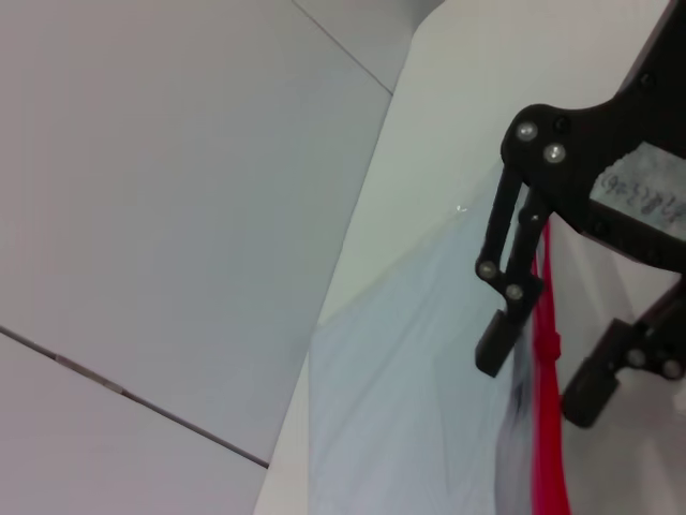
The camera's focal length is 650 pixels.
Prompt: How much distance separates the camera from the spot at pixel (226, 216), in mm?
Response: 462 mm

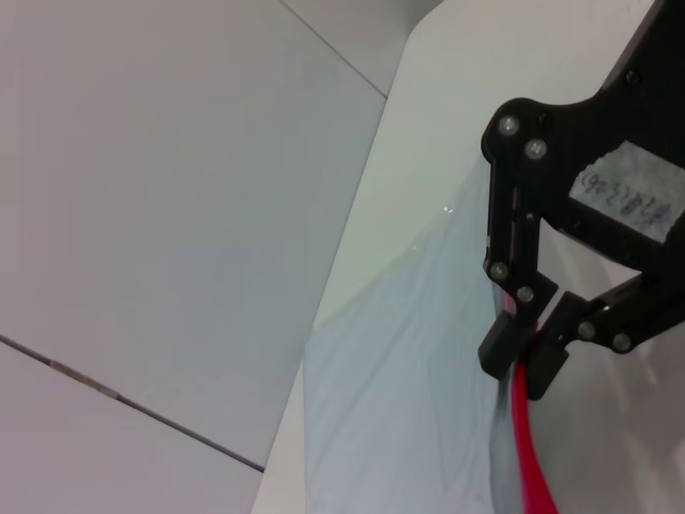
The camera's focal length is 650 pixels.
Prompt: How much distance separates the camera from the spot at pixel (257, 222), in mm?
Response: 479 mm

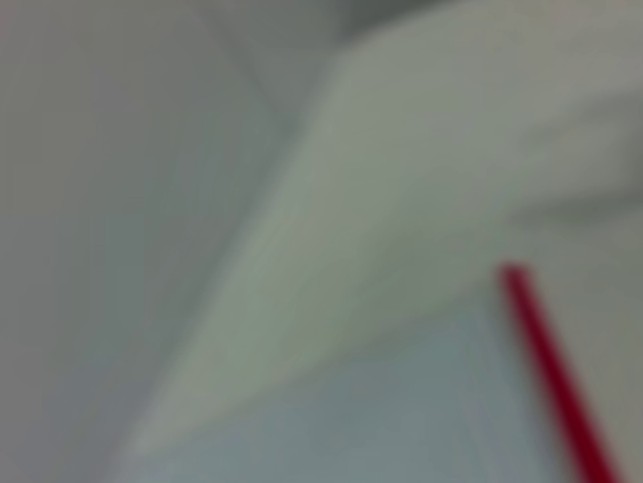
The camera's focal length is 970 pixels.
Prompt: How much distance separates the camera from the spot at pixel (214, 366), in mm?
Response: 504 mm

